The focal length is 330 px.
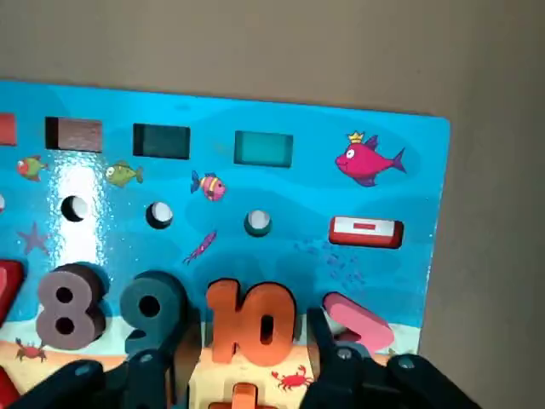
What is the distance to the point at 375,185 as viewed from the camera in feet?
0.490

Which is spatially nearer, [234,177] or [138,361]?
[138,361]

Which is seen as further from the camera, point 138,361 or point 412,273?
point 412,273

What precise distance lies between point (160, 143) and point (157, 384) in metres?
0.100

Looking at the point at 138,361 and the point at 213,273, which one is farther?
the point at 213,273

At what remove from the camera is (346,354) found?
10.4cm

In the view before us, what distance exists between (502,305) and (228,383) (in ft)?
0.458

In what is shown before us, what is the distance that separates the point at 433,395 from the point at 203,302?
4.07 inches

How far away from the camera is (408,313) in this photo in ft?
0.515

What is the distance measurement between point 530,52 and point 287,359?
0.178m

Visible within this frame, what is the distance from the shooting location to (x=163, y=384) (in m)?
0.090

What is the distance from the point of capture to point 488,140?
0.150 meters

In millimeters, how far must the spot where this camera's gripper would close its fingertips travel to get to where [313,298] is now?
30

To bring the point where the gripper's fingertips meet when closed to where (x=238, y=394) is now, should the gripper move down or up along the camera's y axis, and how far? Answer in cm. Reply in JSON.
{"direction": "down", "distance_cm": 3.5}

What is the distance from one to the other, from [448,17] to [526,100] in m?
0.051

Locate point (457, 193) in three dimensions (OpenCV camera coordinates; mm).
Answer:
(86, -6, 153)

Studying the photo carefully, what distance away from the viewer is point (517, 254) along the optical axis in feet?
0.514

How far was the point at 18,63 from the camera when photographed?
0.147 metres

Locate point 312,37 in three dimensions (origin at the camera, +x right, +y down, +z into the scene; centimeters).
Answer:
(1.7, -7.4, 14.4)

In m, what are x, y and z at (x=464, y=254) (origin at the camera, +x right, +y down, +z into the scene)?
(0.091, 0.023, 0.157)

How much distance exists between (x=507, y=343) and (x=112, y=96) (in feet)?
0.728

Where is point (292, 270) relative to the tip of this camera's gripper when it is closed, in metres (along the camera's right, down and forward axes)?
(0.017, -0.024, -0.001)

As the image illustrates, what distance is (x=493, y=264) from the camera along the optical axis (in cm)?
15.7

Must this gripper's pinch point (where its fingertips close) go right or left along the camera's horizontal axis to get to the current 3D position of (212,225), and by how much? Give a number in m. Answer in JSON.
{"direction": "left", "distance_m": 0.020}

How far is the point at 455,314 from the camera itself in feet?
0.528
